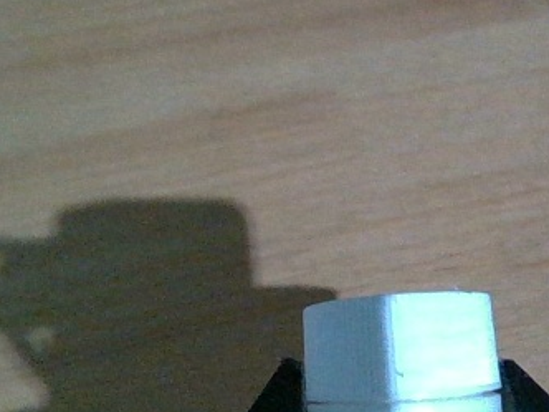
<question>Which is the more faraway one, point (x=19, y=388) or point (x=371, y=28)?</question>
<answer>Point (x=371, y=28), it's more distant.</answer>
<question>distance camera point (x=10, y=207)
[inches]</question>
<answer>Roughly 7.2 inches from the viewpoint.</answer>
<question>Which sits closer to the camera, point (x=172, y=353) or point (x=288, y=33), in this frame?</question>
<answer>Point (x=172, y=353), it seems.</answer>
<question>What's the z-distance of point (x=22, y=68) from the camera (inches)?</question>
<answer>Depth: 8.3 inches.</answer>
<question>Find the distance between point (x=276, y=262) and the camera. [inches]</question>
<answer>The camera is 6.7 inches from point (x=276, y=262).</answer>
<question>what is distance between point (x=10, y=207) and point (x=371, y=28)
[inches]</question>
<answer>Straight line: 4.8 inches.</answer>
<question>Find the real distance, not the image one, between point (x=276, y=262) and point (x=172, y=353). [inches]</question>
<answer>I get 1.3 inches.</answer>
